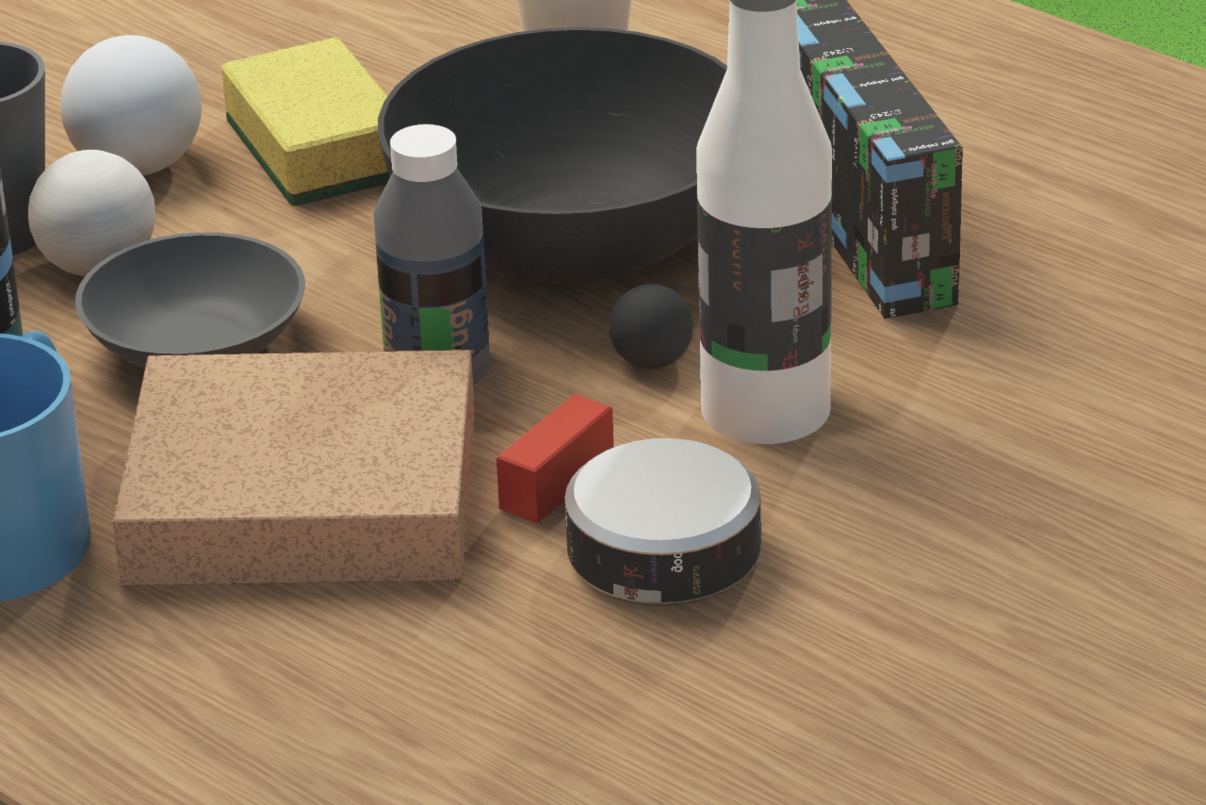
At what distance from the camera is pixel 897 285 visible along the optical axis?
1.76 m

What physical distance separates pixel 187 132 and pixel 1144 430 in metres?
0.52

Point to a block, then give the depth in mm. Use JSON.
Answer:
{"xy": [552, 457], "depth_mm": 1634}

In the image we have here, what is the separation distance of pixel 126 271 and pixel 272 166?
5.24 inches

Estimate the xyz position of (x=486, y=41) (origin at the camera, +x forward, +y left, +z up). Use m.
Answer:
(1.875, 0.059, 0.184)

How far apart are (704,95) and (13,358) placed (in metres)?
0.41

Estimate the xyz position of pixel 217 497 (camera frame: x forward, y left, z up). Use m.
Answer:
(1.604, 0.168, -0.041)

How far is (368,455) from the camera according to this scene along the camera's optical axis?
1627 mm

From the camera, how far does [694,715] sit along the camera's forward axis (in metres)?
1.52

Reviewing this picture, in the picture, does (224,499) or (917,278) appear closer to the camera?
(224,499)

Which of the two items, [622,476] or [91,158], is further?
[91,158]

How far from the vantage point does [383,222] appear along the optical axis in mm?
1693

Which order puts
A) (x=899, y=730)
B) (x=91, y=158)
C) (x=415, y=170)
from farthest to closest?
(x=91, y=158), (x=415, y=170), (x=899, y=730)

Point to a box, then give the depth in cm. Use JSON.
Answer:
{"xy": [298, 468], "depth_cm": 162.0}

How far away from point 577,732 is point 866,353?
313 millimetres

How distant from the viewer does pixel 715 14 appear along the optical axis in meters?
2.04

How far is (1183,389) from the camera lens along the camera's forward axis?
171.6cm

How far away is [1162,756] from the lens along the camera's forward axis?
58.80 inches

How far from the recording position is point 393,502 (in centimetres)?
159.7
